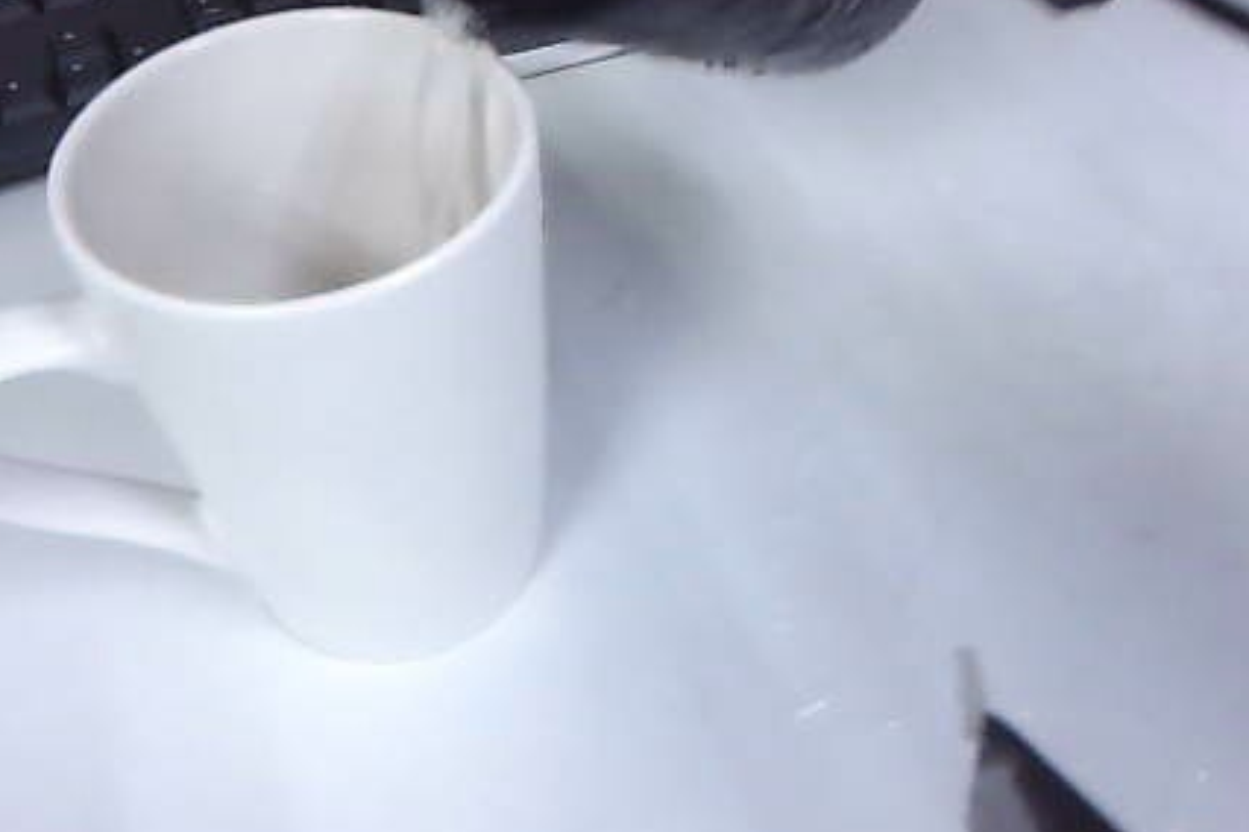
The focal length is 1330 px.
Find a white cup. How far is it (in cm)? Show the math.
Location: (297, 206)
Opposite edges: (193, 559), (413, 19)
Span in the image = sqrt((413 - 193)^2 + (559 - 19)^2) = 583 px
True span: about 12.4 cm
Distance = focal length * true span / span in the image = 1330 * 12.4 / 583 = 28.3 cm
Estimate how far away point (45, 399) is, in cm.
35.8
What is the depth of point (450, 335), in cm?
22.4
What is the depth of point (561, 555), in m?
0.314
